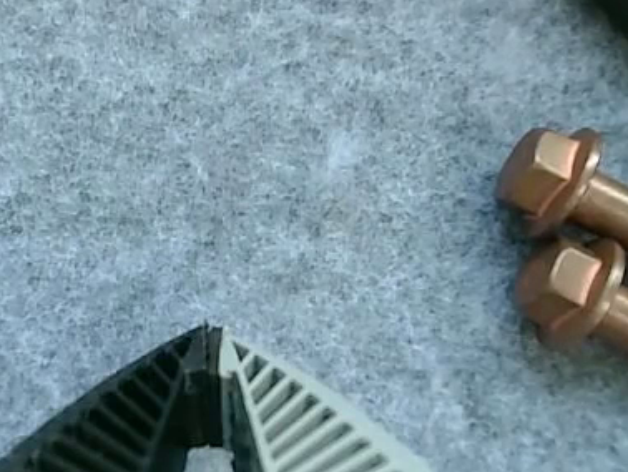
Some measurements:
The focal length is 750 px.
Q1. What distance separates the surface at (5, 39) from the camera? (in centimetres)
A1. 13.8 cm

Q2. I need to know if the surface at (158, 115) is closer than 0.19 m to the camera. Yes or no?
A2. yes

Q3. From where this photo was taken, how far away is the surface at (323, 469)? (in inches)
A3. 3.7 in

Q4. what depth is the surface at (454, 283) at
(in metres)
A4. 0.138 m

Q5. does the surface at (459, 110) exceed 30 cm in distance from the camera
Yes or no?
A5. no

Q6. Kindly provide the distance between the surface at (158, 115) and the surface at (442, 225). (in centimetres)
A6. 5.6 cm

